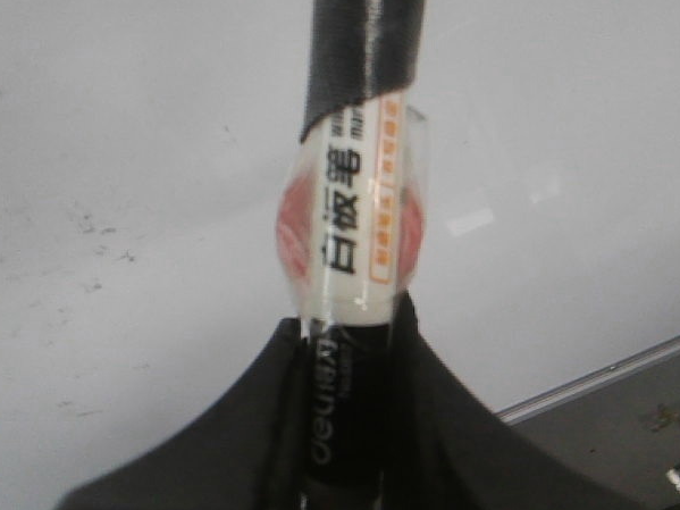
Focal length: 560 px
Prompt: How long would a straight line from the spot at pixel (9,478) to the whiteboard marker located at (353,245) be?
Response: 12.7 inches

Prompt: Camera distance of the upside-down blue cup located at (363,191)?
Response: Upside-down blue cup not found

